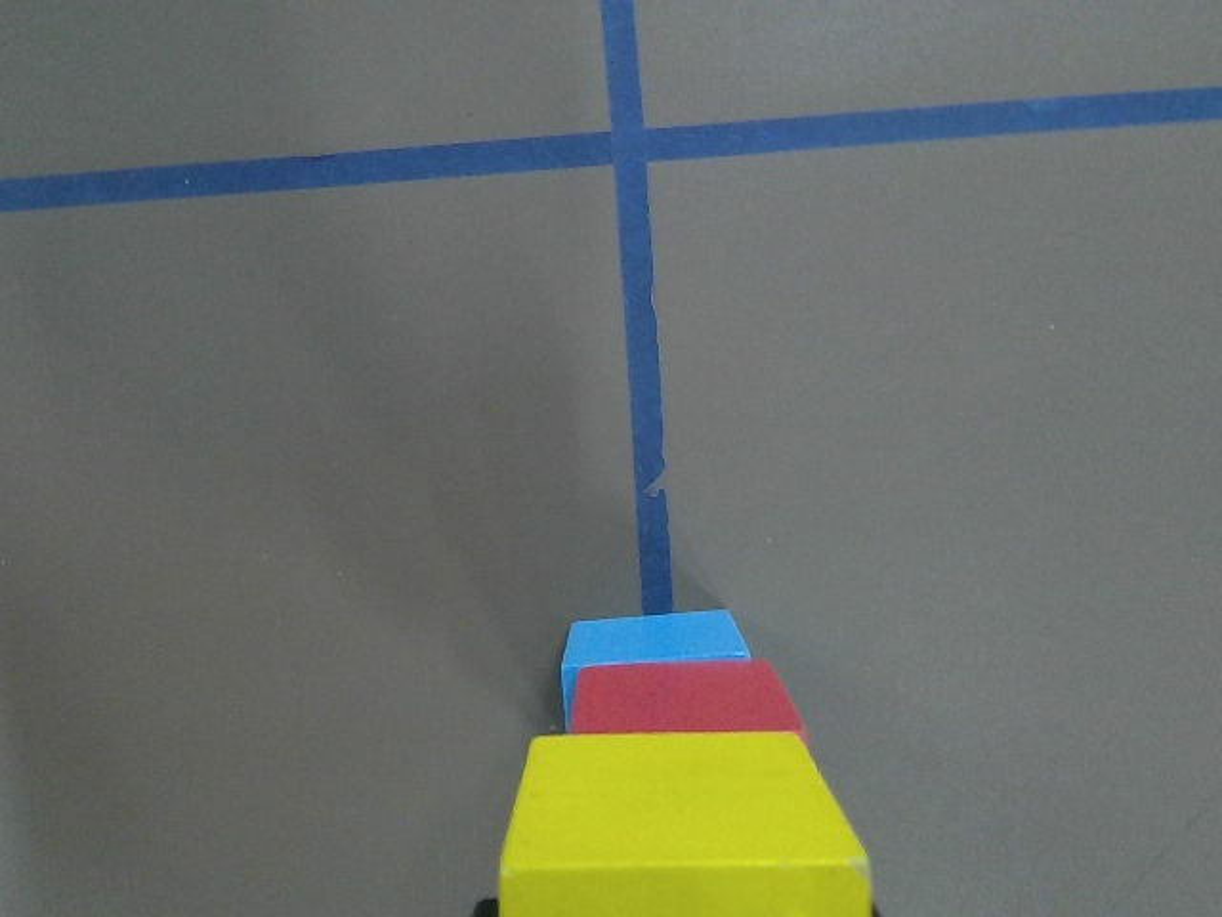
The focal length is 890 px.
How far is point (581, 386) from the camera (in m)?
0.276
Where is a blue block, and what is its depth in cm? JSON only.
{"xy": [684, 635], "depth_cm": 25.2}
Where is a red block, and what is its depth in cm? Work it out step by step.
Pixel: (728, 696)
Edges: (576, 693), (792, 700)
Size in pixels = √((792 − 576)² + (700 − 693)²) = 216 px
Actual size ≈ 5.1 cm
Distance from the camera = focal length × actual size ÷ size in pixels = 890 × 5.1 ÷ 216 = 21.0 cm
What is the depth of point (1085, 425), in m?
0.275
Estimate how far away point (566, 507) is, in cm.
27.9
